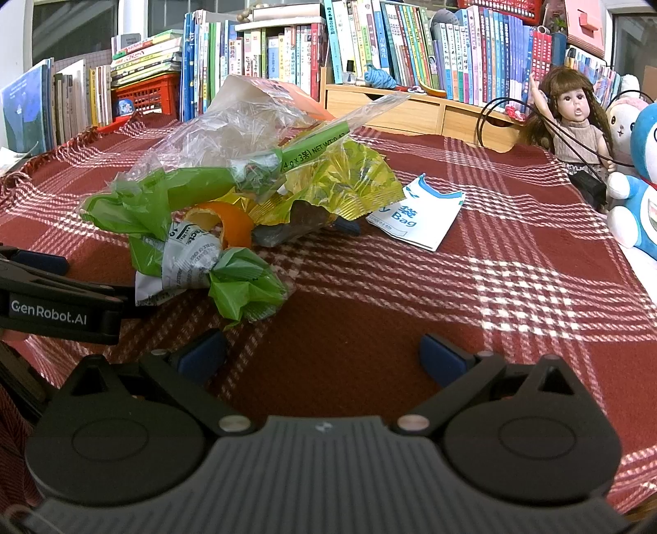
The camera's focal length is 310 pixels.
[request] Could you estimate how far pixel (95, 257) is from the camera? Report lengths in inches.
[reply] It's 7.8 inches away.
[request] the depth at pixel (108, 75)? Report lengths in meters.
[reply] I'd say 0.541 meters.
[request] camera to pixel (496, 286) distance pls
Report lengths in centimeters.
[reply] Looks like 19.0 centimeters.
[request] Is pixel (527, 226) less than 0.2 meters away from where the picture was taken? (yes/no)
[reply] No.
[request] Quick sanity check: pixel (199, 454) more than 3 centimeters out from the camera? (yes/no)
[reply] Yes.
